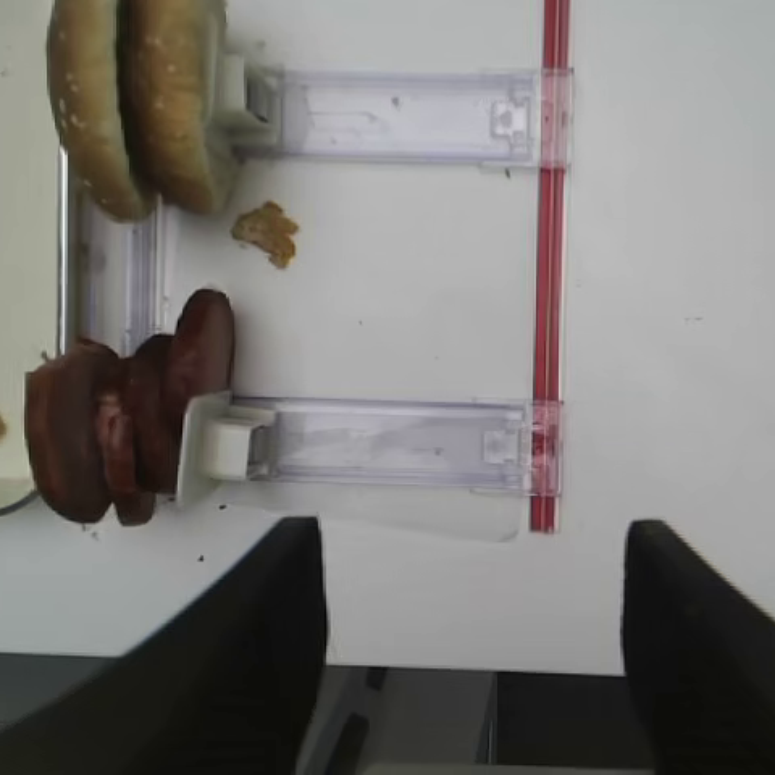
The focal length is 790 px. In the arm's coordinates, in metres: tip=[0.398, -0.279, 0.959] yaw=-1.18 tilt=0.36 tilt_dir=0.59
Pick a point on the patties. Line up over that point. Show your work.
Patties: at (125, 423)
Spot straight below the gripper: (507, 433)
Gap right in the image ~ -0.125 m
Gap up in the image ~ 0.008 m
Image right, in the arm's axes = (cos(yaw), sin(yaw)) = (cos(-1.18), sin(-1.18)) = (0.381, -0.925)
Image up, in the arm's axes = (-sin(yaw), cos(yaw)) = (0.925, 0.381)
Move = gap right * image right + gap up * image up = -0.125 * (0.381, -0.925) + 0.008 * (0.925, 0.381) = (-0.040, 0.119) m
Target = tip + move = (0.398, -0.279) + (-0.040, 0.119) = (0.358, -0.160) m
Distance to move = sqrt((-0.040)**2 + 0.119**2) = 0.126 m
Lined up before moving (within 0.02 m)? 0.126 >= 0.02, so no
